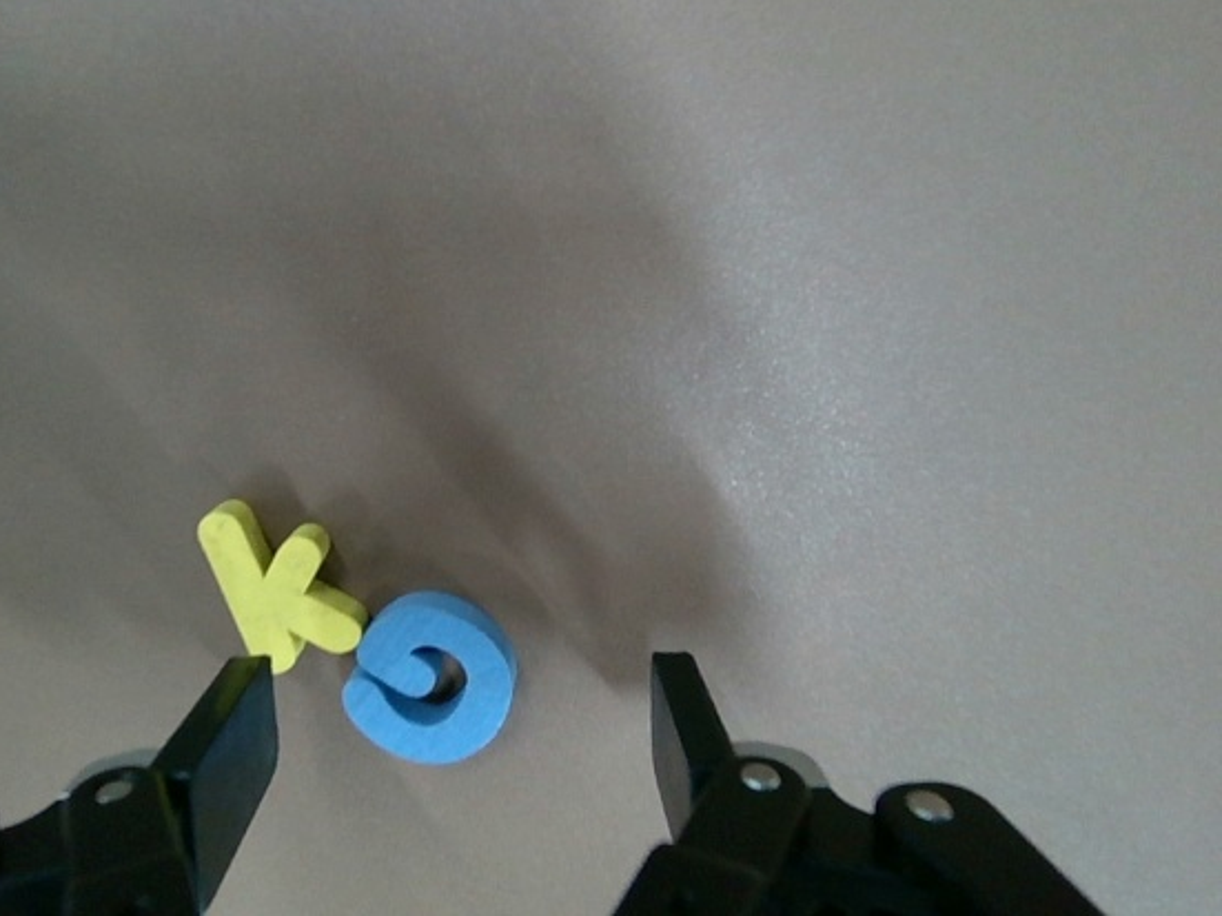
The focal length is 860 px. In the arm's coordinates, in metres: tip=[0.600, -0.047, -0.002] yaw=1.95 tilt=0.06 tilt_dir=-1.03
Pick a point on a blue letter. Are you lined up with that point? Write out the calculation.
Blue letter: pixel (431, 677)
Going straight down, the gripper lands at: (461, 699)
Gap right in the picture ≈ -0.005 m
Gap up in the picture ≈ 0.007 m
Picture right, in the arm's axes = (cos(yaw), sin(yaw)) = (cos(1.95), sin(1.95)) = (-0.370, 0.929)
Picture up, in the arm's axes = (-sin(yaw), cos(yaw)) = (-0.929, -0.370)
Move = gap right × picture right + gap up × picture up = -0.005 × (-0.370, 0.929) + 0.007 × (-0.929, -0.370) = (-0.005, -0.007) m
New position = tip + move = (0.600, -0.047) + (-0.005, -0.007) = (0.595, -0.054) m
Length of the move = √((-0.005)² + (-0.007)²) = 0.009 m
Lined up (within 0.02 m)? 0.009 < 0.02, so yes
